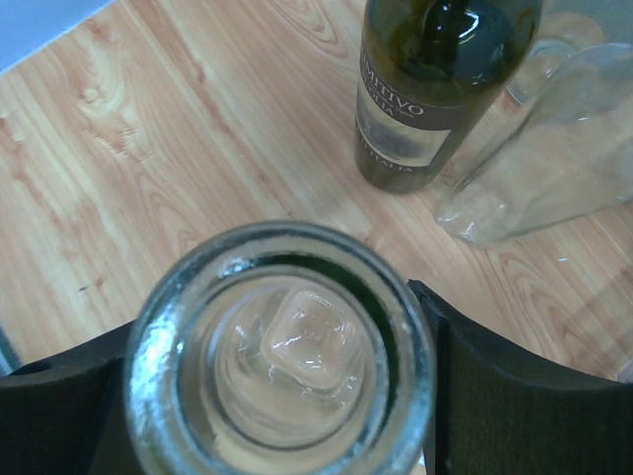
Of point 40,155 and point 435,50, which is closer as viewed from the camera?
point 435,50

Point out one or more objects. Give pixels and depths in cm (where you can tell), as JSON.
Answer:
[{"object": "dark labelled bottle", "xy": [426, 89], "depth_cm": 18.0}, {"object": "wine bottle", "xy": [278, 346]}]

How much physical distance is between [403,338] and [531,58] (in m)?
0.360

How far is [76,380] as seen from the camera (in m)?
0.066

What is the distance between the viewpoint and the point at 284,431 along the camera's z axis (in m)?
0.093

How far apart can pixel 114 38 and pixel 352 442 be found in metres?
0.424

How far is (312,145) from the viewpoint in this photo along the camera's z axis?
36.5 centimetres

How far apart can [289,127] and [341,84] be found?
60 mm

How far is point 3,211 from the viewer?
1.225 ft

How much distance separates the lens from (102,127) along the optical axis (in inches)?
14.92

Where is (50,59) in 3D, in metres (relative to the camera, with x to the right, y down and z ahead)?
(-0.243, -0.163, 0.392)

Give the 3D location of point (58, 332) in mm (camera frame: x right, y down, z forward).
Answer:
(-213, 78, 355)

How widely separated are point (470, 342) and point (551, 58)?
14.32 inches

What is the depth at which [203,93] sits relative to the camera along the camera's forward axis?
0.378m

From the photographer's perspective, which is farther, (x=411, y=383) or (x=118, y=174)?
(x=118, y=174)

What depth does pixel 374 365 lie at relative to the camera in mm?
94

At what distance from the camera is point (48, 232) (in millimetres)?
368

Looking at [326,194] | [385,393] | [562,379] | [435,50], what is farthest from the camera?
[326,194]
